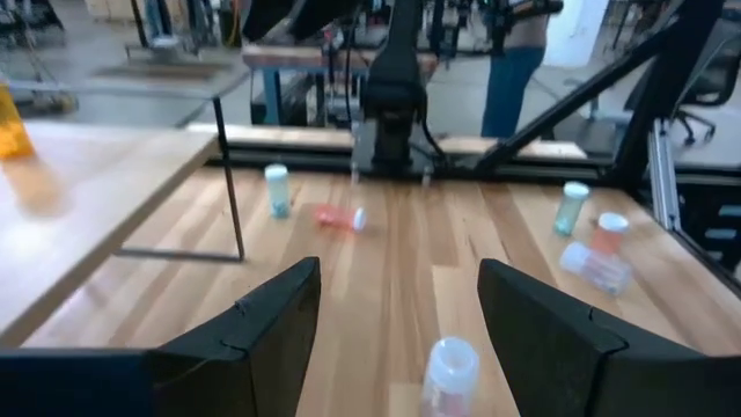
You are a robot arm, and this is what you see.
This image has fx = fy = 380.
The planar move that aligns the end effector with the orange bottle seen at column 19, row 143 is 27.0 cm left and 1.0 cm up.
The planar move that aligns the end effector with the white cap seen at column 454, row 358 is 4.2 cm right and 11.6 cm down.
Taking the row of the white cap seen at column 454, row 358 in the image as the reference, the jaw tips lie above it.
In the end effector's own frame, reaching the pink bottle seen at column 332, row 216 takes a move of 6.2 cm left, 11.2 cm down and 34.8 cm forward.
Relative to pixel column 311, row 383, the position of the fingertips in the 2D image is higher.
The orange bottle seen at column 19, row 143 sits 27.2 cm from the camera.
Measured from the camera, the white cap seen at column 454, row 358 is 24.1 cm away.
